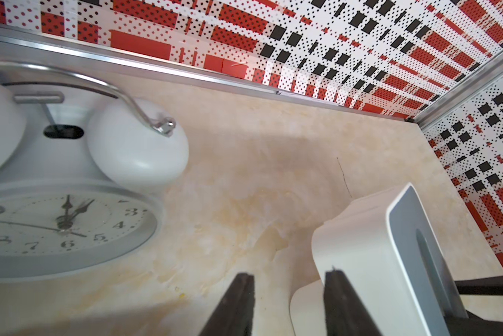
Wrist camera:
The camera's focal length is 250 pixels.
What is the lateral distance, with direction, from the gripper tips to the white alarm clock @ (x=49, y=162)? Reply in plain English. The horizontal offset in the image from the tool tip to the white alarm clock @ (x=49, y=162) is 10.4 cm left.
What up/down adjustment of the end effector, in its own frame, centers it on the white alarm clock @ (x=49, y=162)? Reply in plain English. For the arm to point straight at the white alarm clock @ (x=49, y=162), its up/down shift in the tool frame is 3.1 cm up.
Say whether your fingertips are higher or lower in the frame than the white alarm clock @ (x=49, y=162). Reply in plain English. The fingertips are lower in the frame.
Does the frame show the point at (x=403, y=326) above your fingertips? No.
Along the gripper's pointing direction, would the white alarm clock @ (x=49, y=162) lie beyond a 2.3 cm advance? Yes
